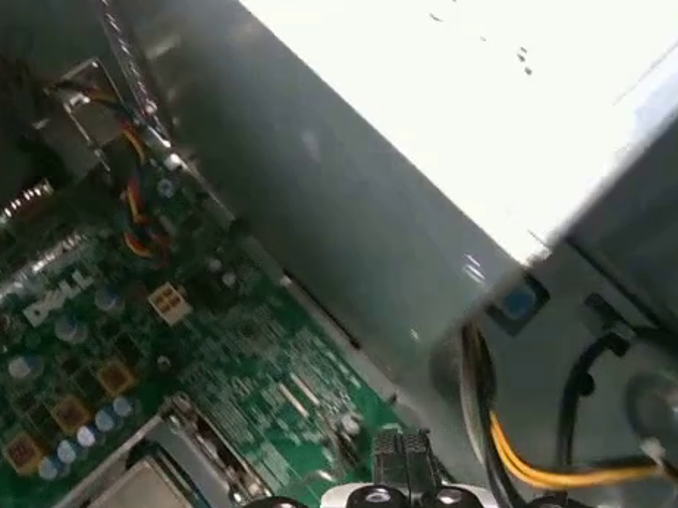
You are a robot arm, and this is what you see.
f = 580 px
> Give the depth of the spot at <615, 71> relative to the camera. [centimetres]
roughly 9.7 centimetres
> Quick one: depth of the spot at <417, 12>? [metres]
roughly 0.099 metres
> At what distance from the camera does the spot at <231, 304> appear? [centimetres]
roughly 22.5 centimetres
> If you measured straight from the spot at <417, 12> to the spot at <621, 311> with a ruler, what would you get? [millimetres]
roughly 189 millimetres
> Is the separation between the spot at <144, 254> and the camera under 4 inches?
no
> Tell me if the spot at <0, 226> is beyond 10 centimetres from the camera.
yes
